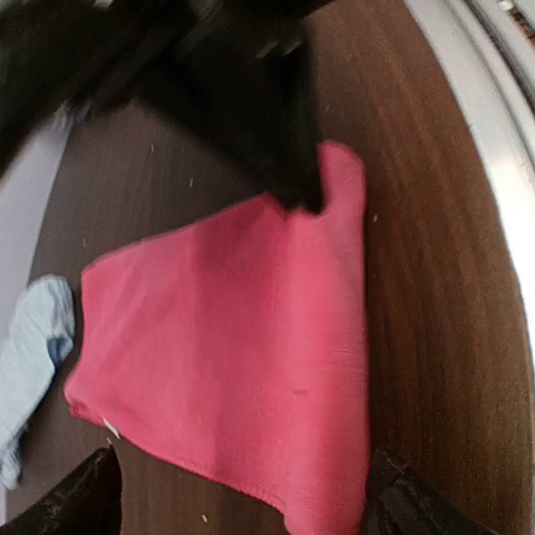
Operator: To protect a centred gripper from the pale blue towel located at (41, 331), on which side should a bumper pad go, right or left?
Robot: left
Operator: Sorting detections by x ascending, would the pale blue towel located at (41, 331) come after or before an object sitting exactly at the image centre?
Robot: before
